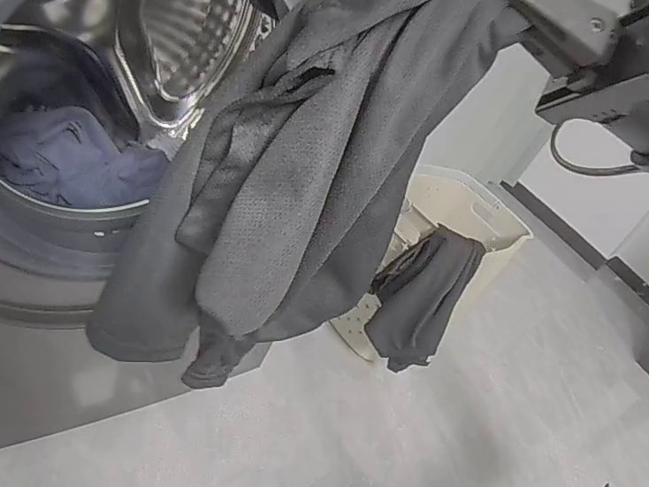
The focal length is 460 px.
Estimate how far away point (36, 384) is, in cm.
42.9
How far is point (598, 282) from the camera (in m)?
2.350
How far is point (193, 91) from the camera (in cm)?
66.4
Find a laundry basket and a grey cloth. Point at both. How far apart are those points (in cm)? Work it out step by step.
Laundry basket: at (442, 197), depth ≈ 113.0 cm
Grey cloth: at (418, 291), depth ≈ 77.7 cm
Gap in the image plane ≈ 23.6 cm
Depth gap = 113.0 − 77.7 = 35.3 cm
Distance = √(gap in the image plane² + depth gap²) = √(23.6² + 35.3²) = 42.5 cm
